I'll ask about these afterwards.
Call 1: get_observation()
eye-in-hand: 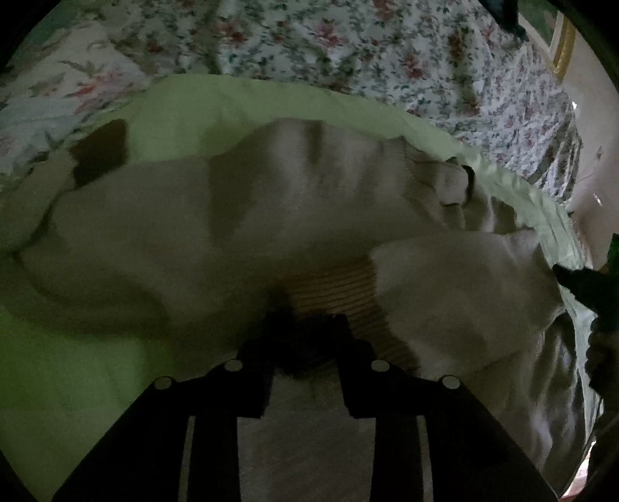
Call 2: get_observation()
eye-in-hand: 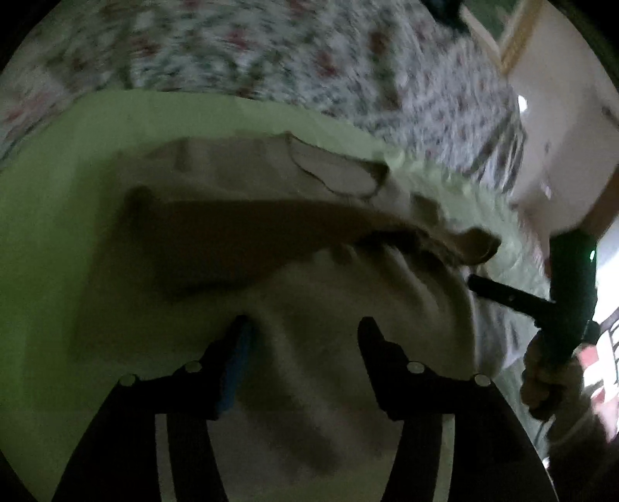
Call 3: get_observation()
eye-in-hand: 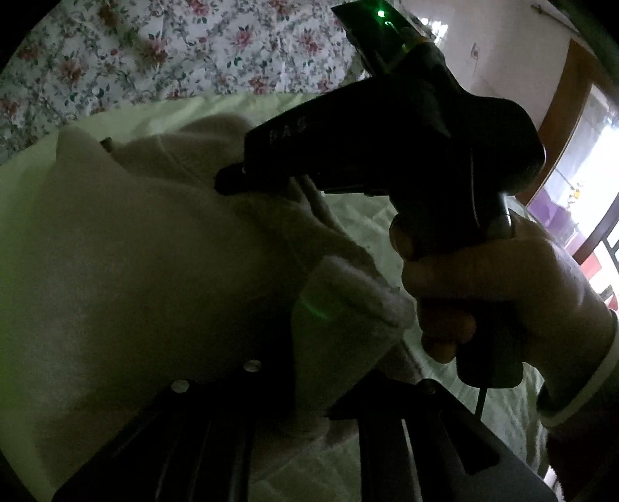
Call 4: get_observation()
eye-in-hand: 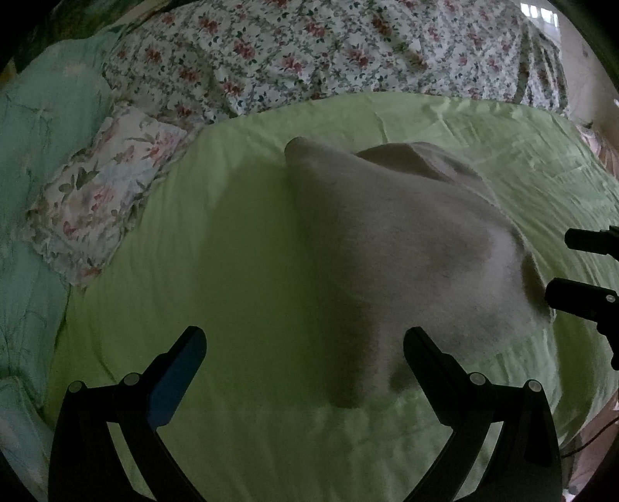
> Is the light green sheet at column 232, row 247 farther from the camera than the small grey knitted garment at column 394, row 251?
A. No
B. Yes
B
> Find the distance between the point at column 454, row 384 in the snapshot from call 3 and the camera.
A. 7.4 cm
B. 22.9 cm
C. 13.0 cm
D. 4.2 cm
C
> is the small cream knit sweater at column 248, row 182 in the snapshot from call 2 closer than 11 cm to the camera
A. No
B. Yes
A
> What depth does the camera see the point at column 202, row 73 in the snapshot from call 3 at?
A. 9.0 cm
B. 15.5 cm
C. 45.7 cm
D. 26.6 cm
D
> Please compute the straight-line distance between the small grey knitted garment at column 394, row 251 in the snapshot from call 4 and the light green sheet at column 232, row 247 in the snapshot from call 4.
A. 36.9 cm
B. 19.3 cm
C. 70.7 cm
B
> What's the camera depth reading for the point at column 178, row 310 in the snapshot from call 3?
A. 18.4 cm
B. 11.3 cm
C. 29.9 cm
B
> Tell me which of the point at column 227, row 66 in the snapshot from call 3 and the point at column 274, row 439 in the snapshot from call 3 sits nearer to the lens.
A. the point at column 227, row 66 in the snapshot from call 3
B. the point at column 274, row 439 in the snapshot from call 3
B
